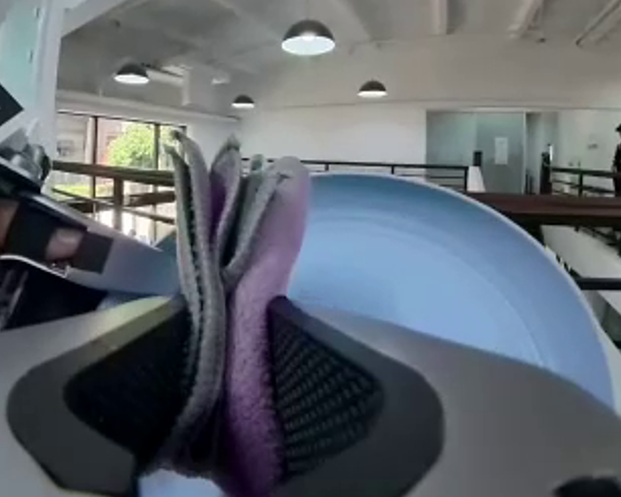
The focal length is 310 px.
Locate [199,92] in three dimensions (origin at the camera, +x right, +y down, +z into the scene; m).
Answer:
(-1.869, -2.659, 4.567)

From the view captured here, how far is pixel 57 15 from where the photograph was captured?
123.9cm

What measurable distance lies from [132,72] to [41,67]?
256.4cm

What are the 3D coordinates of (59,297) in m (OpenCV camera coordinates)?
(-0.142, 0.039, 0.149)

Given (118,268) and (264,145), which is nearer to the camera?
(118,268)

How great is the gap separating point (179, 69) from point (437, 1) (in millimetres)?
4620

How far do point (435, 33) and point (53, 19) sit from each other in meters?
6.52

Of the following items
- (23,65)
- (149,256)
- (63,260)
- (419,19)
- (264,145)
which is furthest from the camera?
(264,145)

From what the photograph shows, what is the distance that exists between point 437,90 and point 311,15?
3111 mm

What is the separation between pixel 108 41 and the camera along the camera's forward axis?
3724 millimetres

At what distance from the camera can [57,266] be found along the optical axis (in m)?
0.12

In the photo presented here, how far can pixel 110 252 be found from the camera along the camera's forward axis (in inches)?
5.37

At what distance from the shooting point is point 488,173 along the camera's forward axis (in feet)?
20.94

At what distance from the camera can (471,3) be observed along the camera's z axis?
3966 millimetres

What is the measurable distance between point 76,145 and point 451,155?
781.7 cm

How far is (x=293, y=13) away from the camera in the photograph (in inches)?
162.40

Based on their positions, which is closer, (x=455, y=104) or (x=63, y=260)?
(x=63, y=260)

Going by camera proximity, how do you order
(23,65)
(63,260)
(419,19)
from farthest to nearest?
(419,19), (23,65), (63,260)

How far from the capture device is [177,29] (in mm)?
4288

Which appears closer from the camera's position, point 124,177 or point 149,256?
point 149,256

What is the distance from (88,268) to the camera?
0.425ft

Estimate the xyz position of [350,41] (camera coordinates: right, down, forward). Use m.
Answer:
(1.002, -4.091, 5.374)

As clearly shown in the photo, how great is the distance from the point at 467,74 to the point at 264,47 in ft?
14.21
